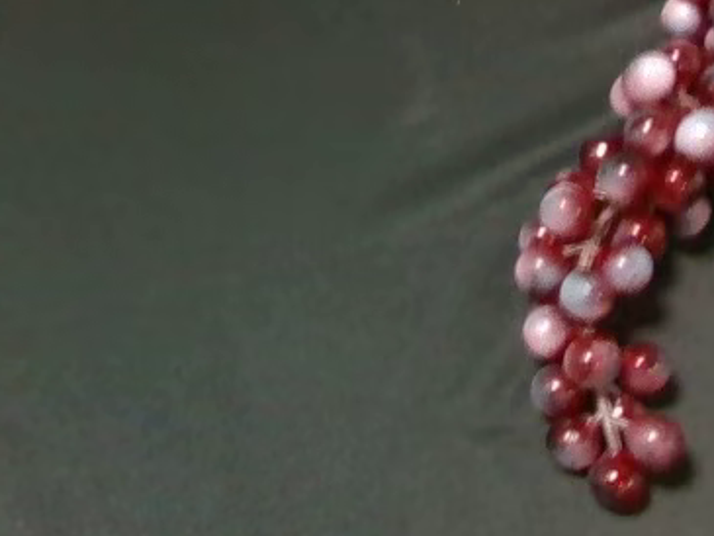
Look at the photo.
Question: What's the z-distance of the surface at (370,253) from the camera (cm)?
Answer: 45.5 centimetres

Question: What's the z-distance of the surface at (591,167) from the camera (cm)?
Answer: 44.2 centimetres

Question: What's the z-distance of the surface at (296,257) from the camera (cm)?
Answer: 45.1 centimetres

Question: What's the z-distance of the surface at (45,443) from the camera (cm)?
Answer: 40.9 centimetres

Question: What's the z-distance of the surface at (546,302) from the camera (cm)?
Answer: 43.3 centimetres

